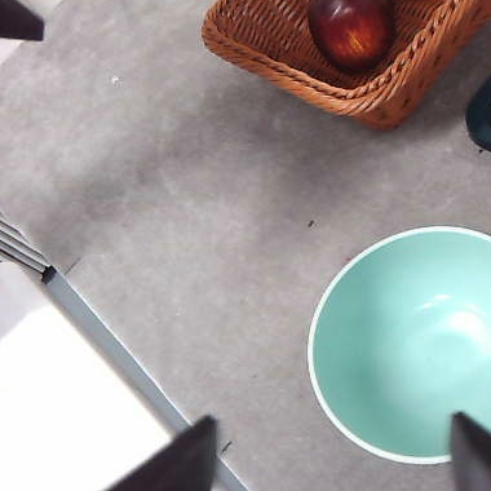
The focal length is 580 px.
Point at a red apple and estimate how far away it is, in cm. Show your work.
Location: (350, 16)
Edges: (310, 28), (393, 28)
Size in pixels = 393 - 310 = 83 px
True size ≈ 5.6 cm
Distance = focal length * true size / size in pixels = 580 * 5.6 / 83 = 39.1 cm
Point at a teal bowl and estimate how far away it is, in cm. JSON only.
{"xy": [433, 326], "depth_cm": 33.5}
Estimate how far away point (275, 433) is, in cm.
34.8
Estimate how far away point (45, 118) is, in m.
0.578
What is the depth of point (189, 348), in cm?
39.7
